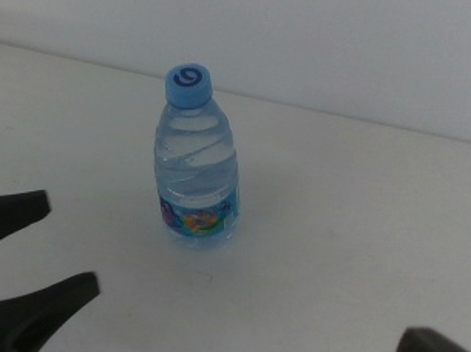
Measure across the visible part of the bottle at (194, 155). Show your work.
True size ≈ 5.9 cm
Endpoints: (155, 157), (236, 154)
Size in pixels = sqrt((236 - 155)^2 + (157 - 154)^2) = 81 px
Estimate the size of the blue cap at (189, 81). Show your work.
True size ≈ 3.0 cm
Endpoints: (189, 64), (189, 108)
Size in pixels = 108 - 64 = 44 px
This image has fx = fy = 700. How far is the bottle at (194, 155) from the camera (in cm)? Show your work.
Distance = focal length * true size / size in pixels = 700 * 5.9 / 81 = 51.0 cm
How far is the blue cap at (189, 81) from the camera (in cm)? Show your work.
Distance = focal length * true size / size in pixels = 700 * 3.0 / 44 = 47.7 cm
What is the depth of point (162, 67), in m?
0.740
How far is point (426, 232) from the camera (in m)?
0.582
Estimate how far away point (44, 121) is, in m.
0.717
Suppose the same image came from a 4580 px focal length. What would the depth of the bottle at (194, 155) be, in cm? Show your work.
Distance = focal length * true size / size in pixels = 4580 * 5.9 / 81 = 333.6 cm
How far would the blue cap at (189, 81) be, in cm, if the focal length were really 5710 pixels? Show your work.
Distance = focal length * true size / size in pixels = 5710 * 3.0 / 44 = 389.3 cm
